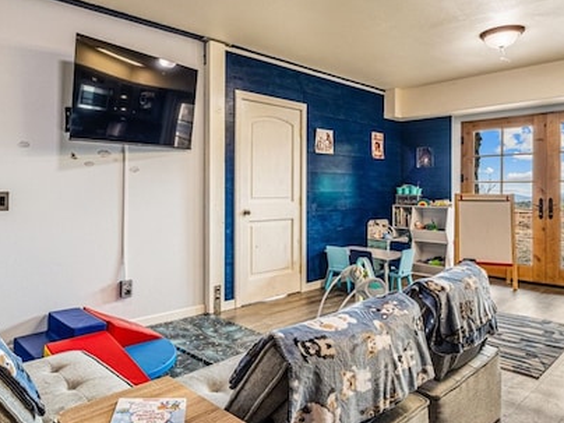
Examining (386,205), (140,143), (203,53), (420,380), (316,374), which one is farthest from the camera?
(386,205)

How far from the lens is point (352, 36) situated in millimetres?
4217

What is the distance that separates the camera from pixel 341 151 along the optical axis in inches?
225

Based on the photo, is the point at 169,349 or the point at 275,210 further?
the point at 275,210

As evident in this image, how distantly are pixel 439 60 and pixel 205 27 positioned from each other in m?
2.67

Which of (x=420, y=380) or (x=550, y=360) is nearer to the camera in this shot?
(x=420, y=380)

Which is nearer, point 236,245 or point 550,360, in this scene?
point 550,360

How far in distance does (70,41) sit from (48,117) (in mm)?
613

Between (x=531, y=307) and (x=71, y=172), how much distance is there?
4512mm

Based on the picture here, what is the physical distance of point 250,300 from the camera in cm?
455

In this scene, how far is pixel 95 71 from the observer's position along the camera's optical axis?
9.68ft

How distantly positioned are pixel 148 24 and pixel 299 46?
1493mm

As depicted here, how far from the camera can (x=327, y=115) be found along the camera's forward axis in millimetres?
5467

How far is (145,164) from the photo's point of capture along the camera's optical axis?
11.8 feet

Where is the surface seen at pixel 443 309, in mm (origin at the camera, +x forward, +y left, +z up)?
(1869, -624, -387)

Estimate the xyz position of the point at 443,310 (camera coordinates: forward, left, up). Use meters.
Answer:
(1.87, -0.62, -0.39)

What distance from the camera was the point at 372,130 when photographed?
20.5 ft

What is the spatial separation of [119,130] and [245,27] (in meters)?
1.46

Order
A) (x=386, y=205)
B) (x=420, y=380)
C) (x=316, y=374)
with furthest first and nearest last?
(x=386, y=205), (x=420, y=380), (x=316, y=374)

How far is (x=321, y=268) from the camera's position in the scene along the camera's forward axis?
5456mm

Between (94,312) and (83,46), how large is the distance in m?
1.86

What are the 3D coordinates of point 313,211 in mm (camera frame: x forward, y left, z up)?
(5311, -341, -2)

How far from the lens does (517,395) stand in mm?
2783
